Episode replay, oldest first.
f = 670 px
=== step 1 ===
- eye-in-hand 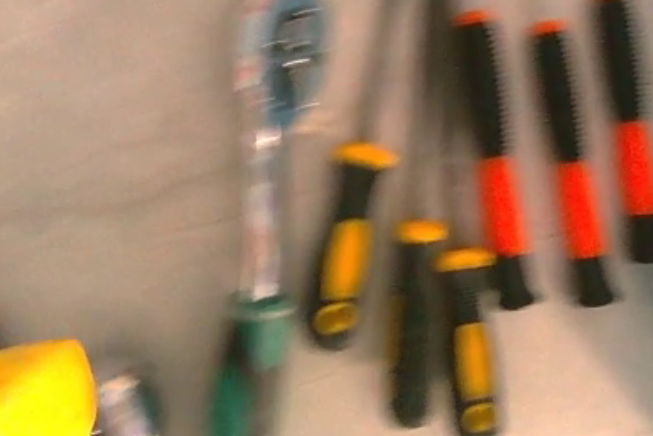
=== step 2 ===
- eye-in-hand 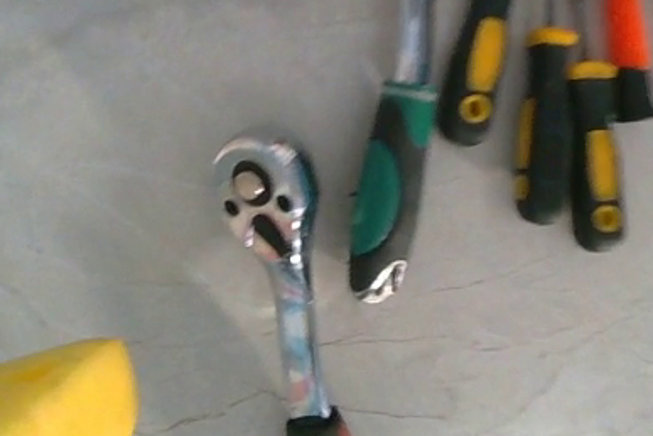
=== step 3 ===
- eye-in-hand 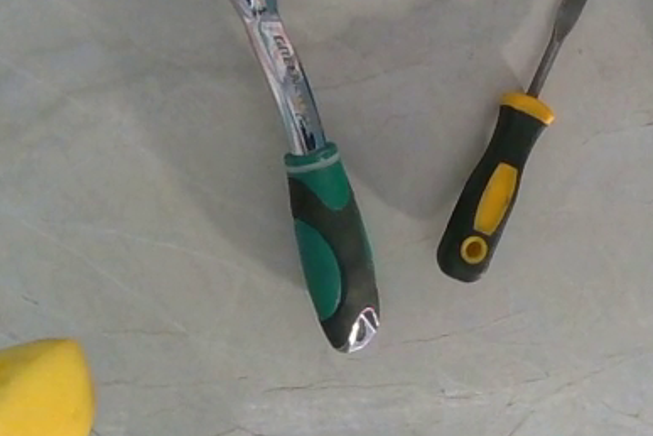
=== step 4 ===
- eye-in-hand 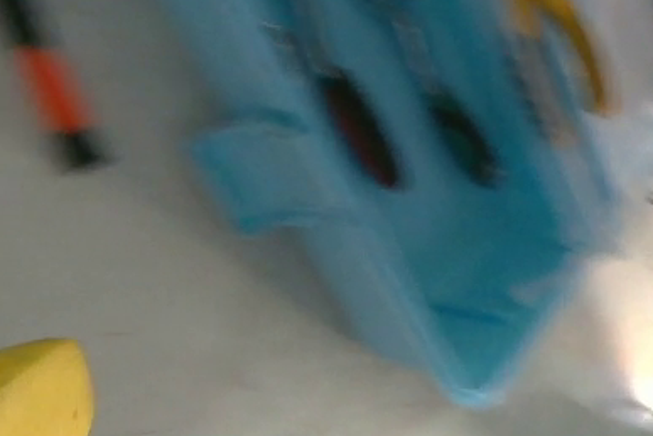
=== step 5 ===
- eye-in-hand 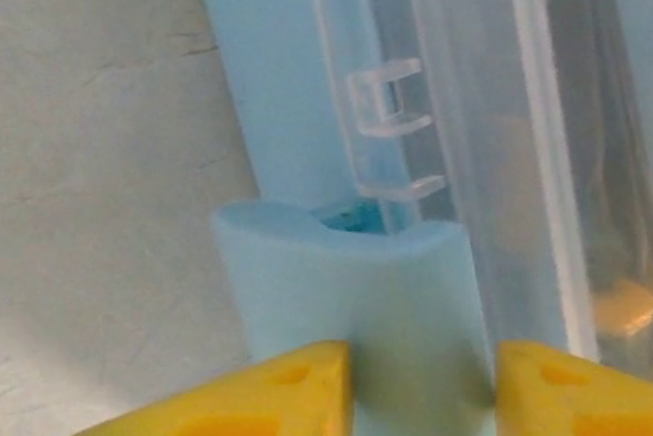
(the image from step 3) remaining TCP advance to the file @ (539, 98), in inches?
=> Roughly 5.2 inches.
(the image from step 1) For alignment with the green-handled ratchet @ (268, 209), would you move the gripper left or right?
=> Left.
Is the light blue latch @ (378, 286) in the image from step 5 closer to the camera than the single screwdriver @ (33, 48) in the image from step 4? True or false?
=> True.
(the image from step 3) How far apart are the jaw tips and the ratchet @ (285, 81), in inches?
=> Roughly 4.5 inches.
